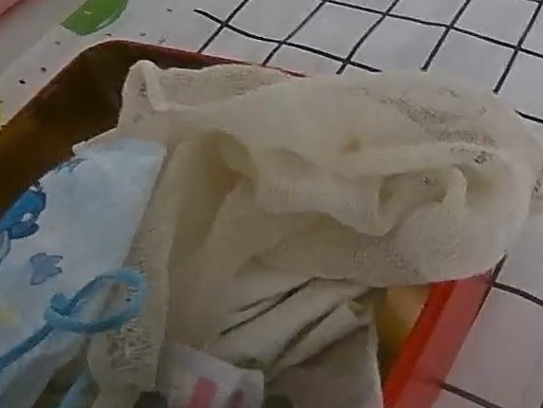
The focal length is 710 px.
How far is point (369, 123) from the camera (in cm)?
19.0
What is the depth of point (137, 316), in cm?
16.8
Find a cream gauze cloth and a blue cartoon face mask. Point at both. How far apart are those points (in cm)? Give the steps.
Cream gauze cloth: pixel (302, 195), depth ≈ 18.7 cm
Blue cartoon face mask: pixel (44, 281), depth ≈ 18.9 cm
Gap across the image ≈ 7.4 cm
Depth gap = 18.9 - 18.7 = 0.2 cm
Total distance = sqrt(gap across the image^2 + depth gap^2) = sqrt(7.4^2 + 0.2^2) = 7.4 cm
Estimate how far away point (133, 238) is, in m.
0.176
